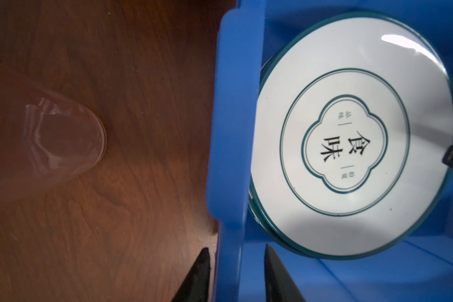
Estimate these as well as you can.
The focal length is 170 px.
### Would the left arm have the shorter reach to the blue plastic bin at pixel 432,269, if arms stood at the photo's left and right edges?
no

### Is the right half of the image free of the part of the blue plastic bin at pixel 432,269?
no

